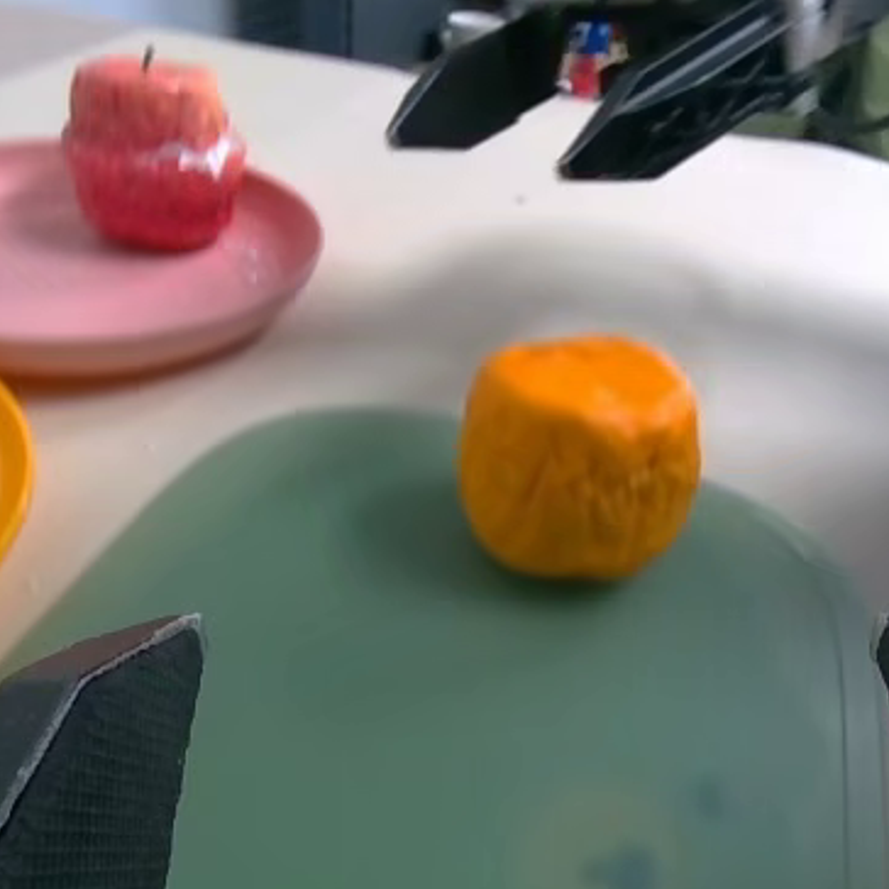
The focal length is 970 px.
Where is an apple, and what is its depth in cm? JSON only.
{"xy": [155, 152], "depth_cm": 37.7}
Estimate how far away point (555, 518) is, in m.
0.249
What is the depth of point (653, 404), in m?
0.246
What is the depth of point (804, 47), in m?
0.278
